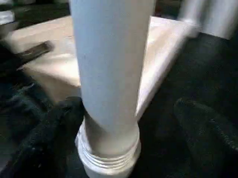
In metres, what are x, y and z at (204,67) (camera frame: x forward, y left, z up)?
(0.382, -0.224, 0.060)

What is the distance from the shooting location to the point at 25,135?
0.598 feet

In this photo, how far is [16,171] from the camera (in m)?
0.050

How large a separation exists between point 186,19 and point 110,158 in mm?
645

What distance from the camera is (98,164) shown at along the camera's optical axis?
4.41 inches

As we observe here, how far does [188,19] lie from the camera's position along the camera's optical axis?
1.874 ft

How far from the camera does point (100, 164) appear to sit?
0.112m

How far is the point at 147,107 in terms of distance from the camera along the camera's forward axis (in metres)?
0.246

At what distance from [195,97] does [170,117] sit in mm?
89

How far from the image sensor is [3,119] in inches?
7.76

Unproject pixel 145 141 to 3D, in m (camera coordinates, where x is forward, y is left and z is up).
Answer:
(0.197, -0.035, -0.069)

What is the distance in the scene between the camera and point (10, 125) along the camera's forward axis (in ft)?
0.630

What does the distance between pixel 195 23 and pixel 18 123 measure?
64.1 centimetres

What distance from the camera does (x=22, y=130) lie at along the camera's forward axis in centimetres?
18.7

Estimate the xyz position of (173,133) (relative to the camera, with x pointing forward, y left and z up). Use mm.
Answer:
(211, -78, -64)
